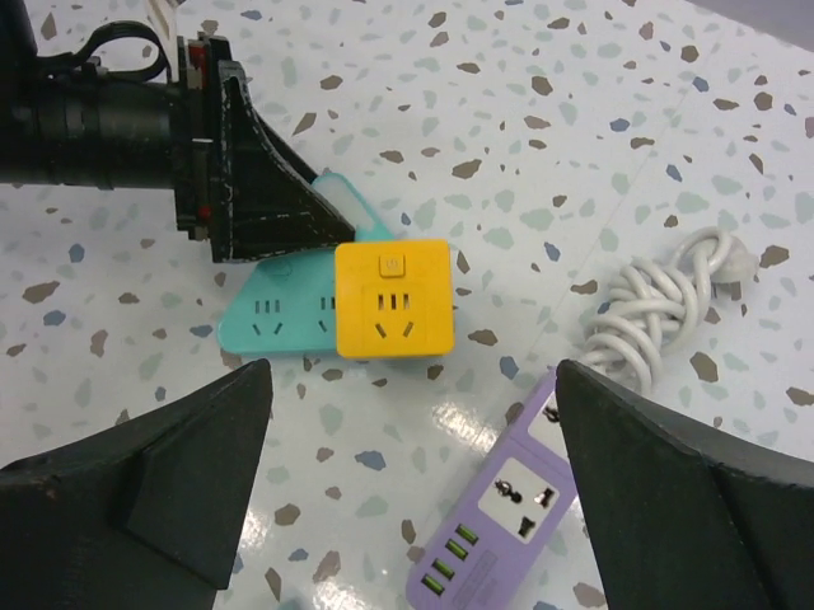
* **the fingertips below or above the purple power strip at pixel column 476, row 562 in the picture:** Above.
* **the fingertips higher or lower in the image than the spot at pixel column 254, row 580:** Higher.
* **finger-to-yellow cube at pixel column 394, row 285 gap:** 0.107 meters.
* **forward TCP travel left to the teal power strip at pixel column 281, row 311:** 0.118 meters.
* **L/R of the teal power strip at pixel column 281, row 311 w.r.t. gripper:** Left.
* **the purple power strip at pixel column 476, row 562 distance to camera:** 0.263 meters.
